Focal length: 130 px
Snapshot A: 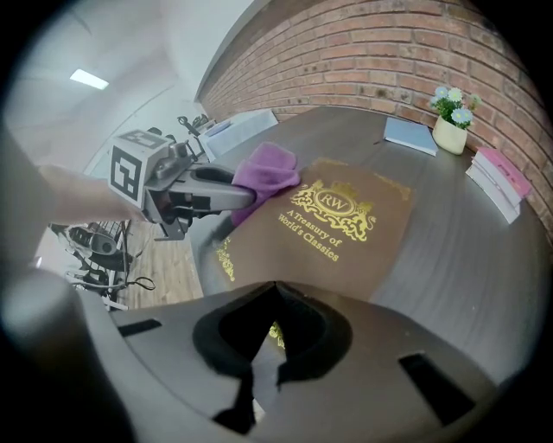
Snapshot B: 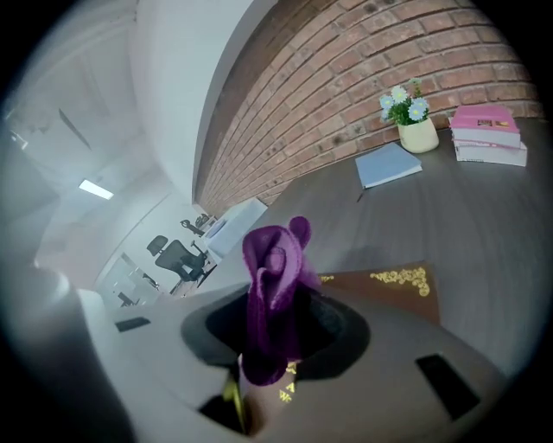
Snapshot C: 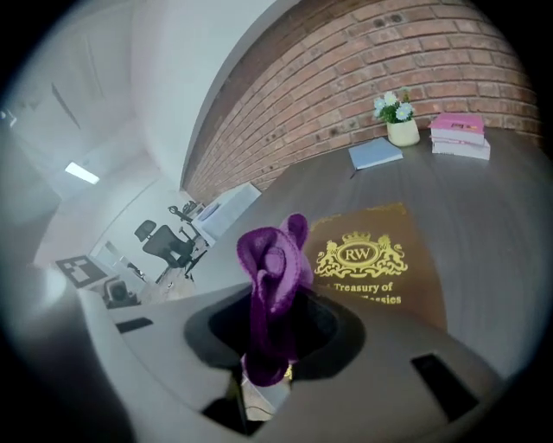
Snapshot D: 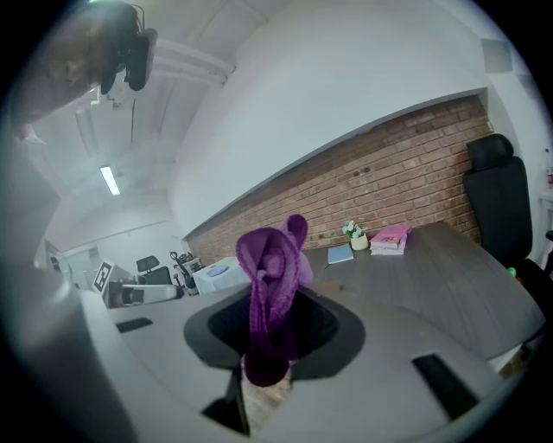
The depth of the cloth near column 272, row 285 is 8.7 centimeters.
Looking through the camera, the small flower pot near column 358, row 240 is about 69.2 centimeters away.
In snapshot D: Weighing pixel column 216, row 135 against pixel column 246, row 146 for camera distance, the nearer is pixel column 246, row 146.
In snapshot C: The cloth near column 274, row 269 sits 9.0 centimeters from the camera.
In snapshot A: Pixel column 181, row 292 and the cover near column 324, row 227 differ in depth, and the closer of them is the cover near column 324, row 227.
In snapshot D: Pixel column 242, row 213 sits 152.4 centimeters from the camera.
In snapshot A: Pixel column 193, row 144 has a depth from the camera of 254.3 centimeters.
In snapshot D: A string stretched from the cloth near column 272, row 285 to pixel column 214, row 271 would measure 145.6 centimeters.
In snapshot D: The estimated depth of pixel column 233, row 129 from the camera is 111.6 centimeters.
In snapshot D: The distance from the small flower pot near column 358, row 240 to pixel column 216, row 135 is 173.0 centimeters.
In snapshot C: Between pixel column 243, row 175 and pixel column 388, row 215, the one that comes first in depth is pixel column 388, row 215.
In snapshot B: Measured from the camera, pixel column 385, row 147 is 32.0 centimeters away.
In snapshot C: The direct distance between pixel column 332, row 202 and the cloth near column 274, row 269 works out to 26.4 centimeters.
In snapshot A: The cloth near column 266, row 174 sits 15.3 centimeters from the camera.
